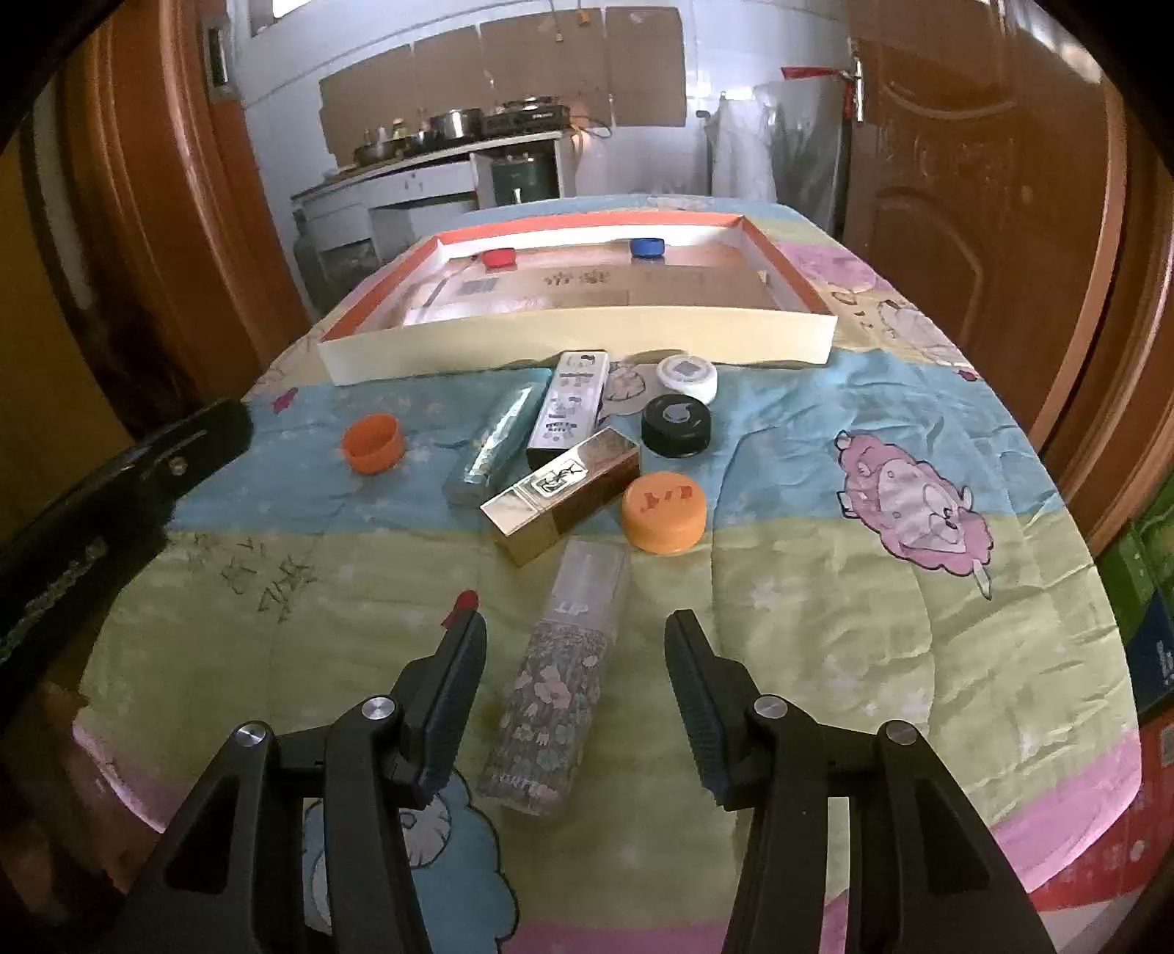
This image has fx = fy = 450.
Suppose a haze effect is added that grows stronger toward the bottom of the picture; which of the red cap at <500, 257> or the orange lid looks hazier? The orange lid
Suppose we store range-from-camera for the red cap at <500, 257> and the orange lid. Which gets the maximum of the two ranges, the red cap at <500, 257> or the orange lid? The red cap
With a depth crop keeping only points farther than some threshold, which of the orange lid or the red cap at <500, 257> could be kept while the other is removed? The red cap
